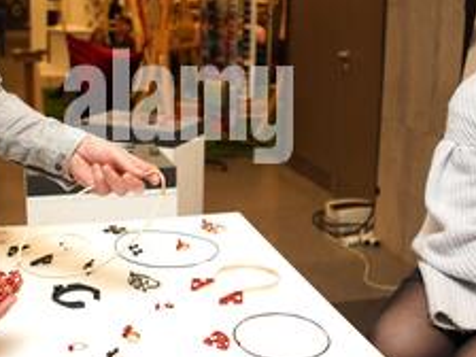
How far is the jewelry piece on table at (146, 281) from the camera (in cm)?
115.2
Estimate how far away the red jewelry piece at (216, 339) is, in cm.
96.9
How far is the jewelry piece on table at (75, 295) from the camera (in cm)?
111.9
